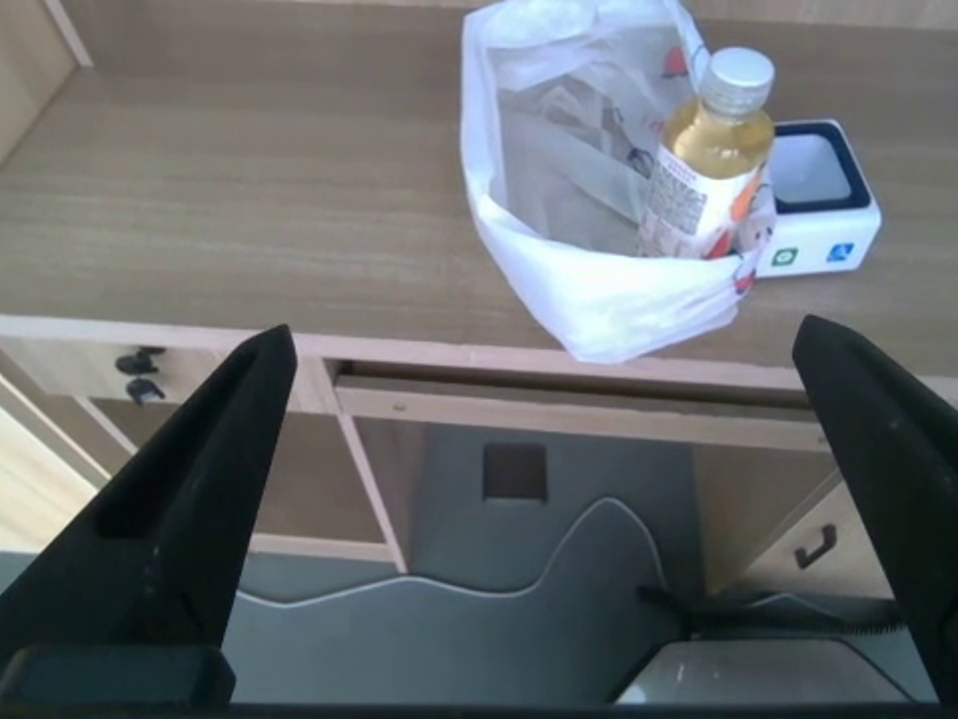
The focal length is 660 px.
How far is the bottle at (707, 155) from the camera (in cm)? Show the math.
Real size ≈ 6.0 cm
Edges: (663, 141), (762, 172)
Size in the image = √((762 - 663)² + (172 - 141)²) = 104 px
Distance = focal length · real size / size in the image = 660 · 6.0 / 104 = 38.1 cm
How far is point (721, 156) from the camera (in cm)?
37.6
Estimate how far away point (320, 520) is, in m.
0.938
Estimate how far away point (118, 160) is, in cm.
55.2
